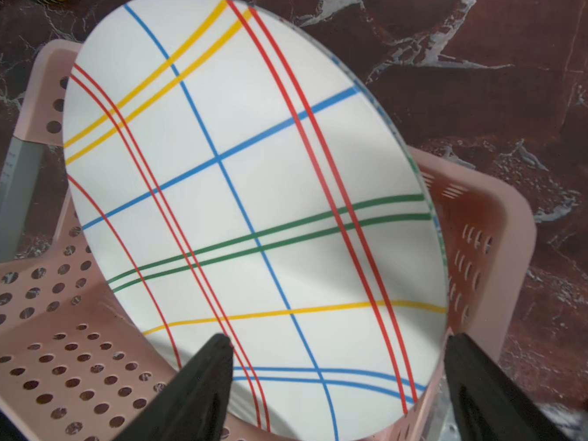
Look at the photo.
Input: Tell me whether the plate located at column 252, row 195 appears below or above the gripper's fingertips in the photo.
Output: above
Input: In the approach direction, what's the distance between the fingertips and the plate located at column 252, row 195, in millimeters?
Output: 55 millimeters
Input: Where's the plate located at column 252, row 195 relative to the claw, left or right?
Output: left
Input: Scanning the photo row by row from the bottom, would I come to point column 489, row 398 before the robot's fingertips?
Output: yes
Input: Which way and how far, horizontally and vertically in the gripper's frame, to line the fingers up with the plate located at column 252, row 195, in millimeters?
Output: left 40 millimeters and up 22 millimeters
